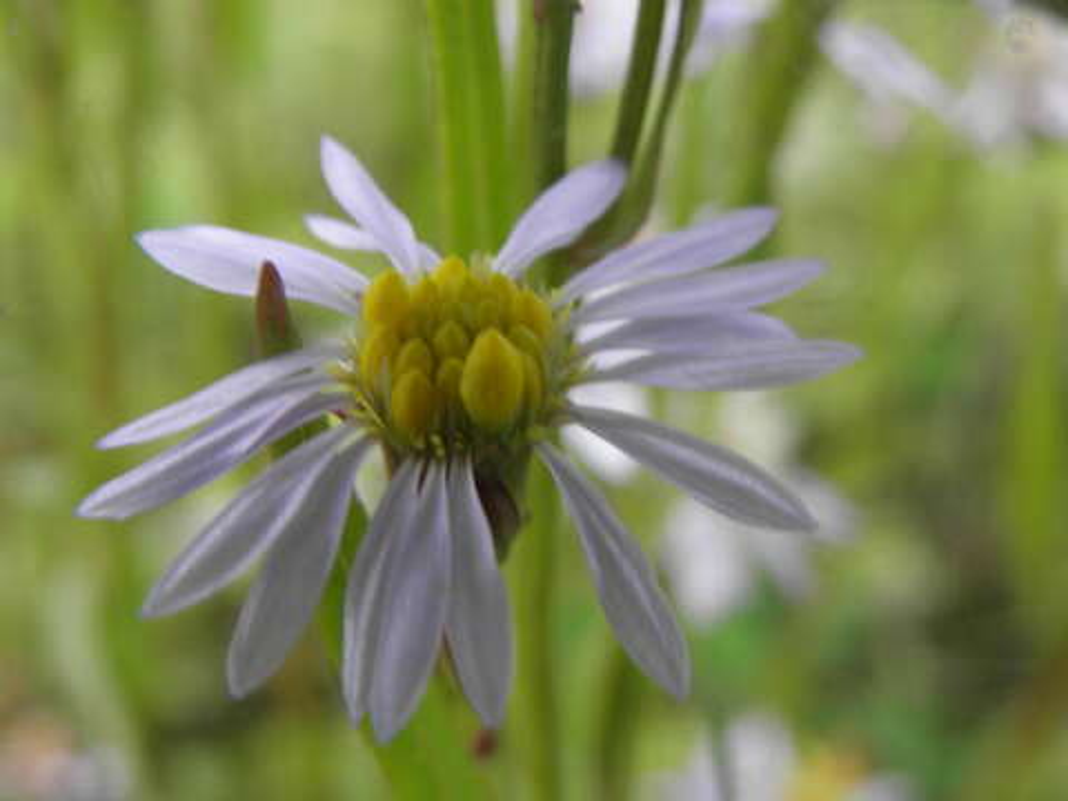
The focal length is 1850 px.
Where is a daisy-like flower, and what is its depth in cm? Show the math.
Position in the image: (455, 432)
Opposite edges: (81, 512), (815, 272)
Size in the image = √((815 − 81)² + (512 − 272)²) = 772 px
Physical size ≈ 2.3 cm
Depth = focal length × physical size ÷ size in the image = 1850 × 2.3 ÷ 772 = 5.5 cm
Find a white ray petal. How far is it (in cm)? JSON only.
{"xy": [412, 608], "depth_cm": 5.0}
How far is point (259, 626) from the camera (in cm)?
5.1
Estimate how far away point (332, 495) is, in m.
0.054
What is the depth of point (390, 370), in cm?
5.9
